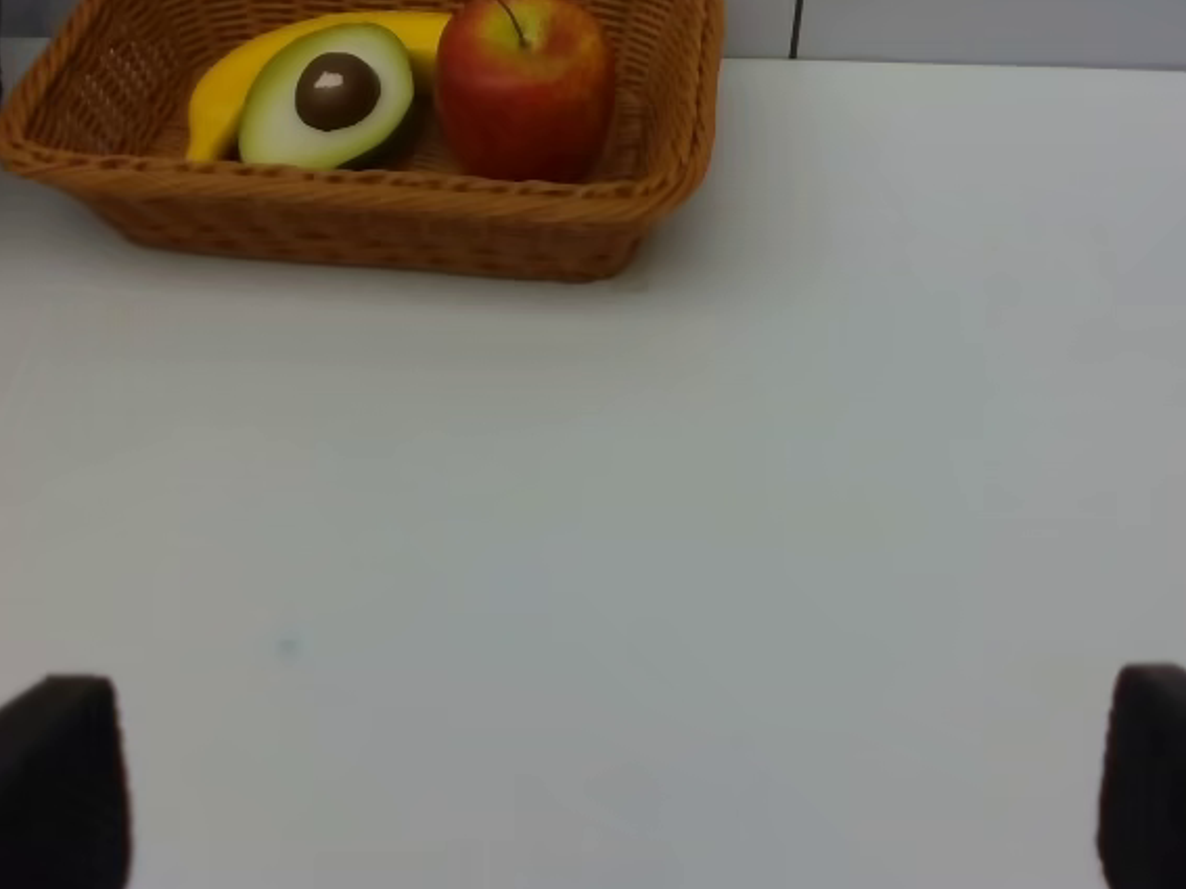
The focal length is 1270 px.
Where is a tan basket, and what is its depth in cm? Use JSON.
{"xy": [90, 124], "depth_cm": 58.8}
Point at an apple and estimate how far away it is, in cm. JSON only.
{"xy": [528, 86], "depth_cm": 54.2}
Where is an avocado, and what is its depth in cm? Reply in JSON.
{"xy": [327, 103], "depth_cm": 57.0}
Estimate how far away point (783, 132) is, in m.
0.655
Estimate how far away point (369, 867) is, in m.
0.393
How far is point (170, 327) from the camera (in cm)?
54.9
